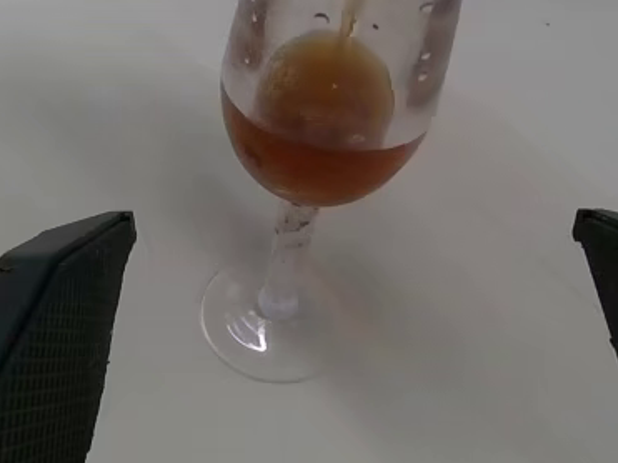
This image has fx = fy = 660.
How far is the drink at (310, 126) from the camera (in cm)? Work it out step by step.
Real size ≈ 5.5 cm
Endpoints: (244, 163), (390, 84)
Size in the image = √((390 - 244)² + (163 - 84)²) = 166 px
Distance from the camera = focal length × real size / size in the image = 660 × 5.5 / 166 = 21.9 cm
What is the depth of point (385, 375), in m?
0.289
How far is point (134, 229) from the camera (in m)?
0.104
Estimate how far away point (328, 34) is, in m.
0.187
